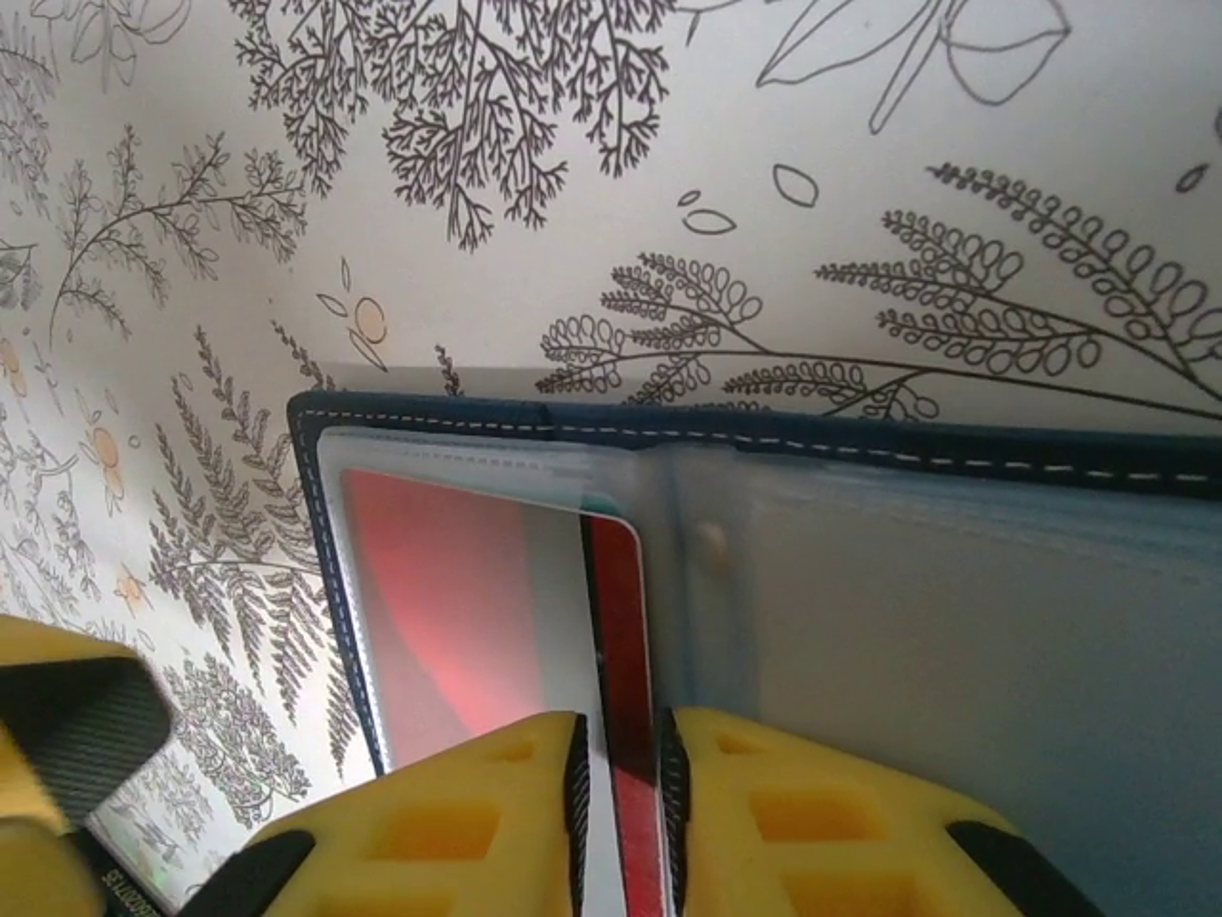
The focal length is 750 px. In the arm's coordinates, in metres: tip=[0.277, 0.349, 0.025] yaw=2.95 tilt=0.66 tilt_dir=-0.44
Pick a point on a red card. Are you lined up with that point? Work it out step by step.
Red card: at (476, 612)
Going straight down, the gripper lands at: (636, 733)
Gap right in the image: about -0.029 m
Gap up in the image: about 0.008 m
Image right, in the arm's axes = (cos(yaw), sin(yaw)) = (cos(2.95), sin(2.95)) = (-0.982, 0.190)
Image up, in the arm's axes = (-sin(yaw), cos(yaw)) = (-0.190, -0.982)
Move = gap right * image right + gap up * image up = -0.029 * (-0.982, 0.190) + 0.008 * (-0.190, -0.982) = (0.027, -0.013) m
Target = tip + move = (0.277, 0.349) + (0.027, -0.013) = (0.304, 0.336) m
Length of the move = sqrt(0.027^2 + (-0.013)^2) = 0.030 m
Lined up (within 0.02 m)? 0.030 >= 0.02, so no
